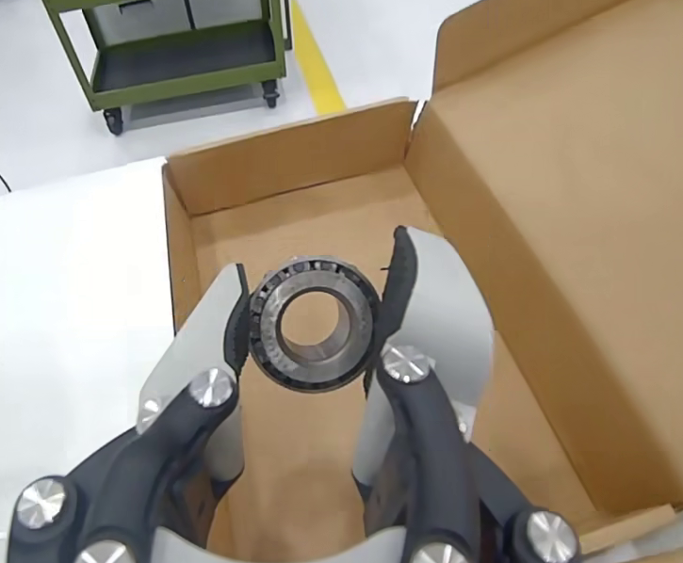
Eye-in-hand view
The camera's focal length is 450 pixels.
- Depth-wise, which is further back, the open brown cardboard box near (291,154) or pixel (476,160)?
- The open brown cardboard box near (291,154) is further away.
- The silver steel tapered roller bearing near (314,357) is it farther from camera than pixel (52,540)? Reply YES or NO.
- YES
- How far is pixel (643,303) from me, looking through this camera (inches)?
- Around 9.3 in.
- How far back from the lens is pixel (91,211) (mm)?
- It's roughly 405 mm from the lens.
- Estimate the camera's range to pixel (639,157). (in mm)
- I'd estimate 272 mm.
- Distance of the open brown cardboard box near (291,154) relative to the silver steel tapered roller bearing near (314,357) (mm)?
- Around 276 mm.
